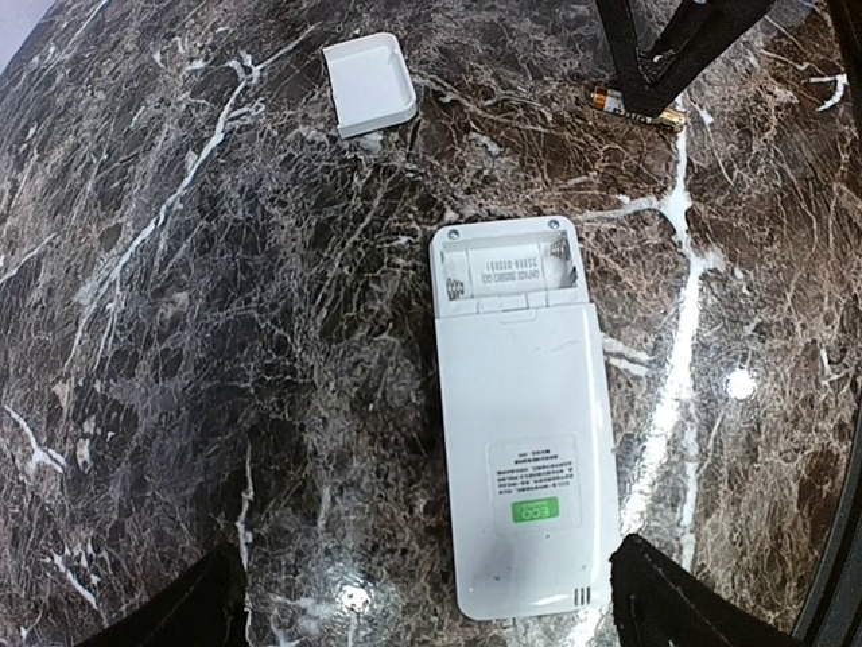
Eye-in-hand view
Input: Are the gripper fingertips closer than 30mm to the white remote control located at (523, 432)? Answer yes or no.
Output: No.
